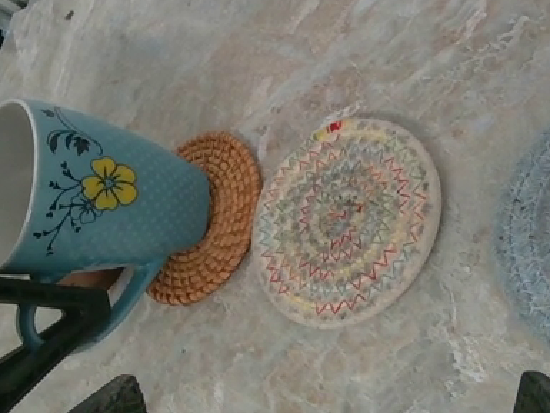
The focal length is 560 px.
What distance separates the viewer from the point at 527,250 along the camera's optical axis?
0.209 meters

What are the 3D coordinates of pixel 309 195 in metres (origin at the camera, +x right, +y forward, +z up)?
(0.018, 0.287, 0.006)

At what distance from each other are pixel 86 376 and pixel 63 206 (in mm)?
162

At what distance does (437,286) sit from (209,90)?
21.6cm

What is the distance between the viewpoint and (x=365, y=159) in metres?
0.270

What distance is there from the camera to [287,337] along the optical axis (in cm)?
27.7

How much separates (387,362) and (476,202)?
0.258ft

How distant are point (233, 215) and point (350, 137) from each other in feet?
0.274

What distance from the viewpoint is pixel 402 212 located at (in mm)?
248

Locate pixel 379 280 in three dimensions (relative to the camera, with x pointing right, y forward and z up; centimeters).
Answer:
(4.6, 24.5, -3.3)

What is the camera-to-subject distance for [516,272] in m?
0.209

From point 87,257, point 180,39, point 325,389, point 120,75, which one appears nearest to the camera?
point 325,389

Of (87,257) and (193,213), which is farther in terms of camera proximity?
(193,213)

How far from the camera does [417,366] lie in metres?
0.229

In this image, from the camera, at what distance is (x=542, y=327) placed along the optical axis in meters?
0.197

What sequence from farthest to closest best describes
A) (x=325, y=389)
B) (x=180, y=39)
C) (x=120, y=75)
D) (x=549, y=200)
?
1. (x=120, y=75)
2. (x=180, y=39)
3. (x=325, y=389)
4. (x=549, y=200)

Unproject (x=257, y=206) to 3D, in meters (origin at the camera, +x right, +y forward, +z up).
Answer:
(-0.009, 0.307, 0.000)

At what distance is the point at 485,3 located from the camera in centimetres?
26.0

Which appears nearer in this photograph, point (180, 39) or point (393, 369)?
point (393, 369)

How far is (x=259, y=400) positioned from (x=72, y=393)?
16.0cm

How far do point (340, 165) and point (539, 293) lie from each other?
11.5 centimetres

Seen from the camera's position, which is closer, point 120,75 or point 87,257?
point 87,257

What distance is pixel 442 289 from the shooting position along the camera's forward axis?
23.3cm
